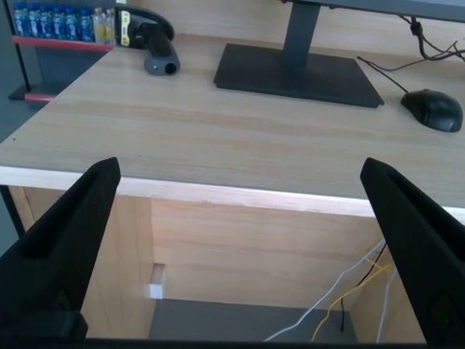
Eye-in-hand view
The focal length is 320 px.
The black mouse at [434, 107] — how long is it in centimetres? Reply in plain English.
I'd put the black mouse at [434, 107] at 7.7 centimeters.
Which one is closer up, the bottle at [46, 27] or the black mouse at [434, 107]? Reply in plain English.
Should be the black mouse.
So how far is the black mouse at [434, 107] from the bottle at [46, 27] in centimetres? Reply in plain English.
Around 149.6 centimeters, point to point.
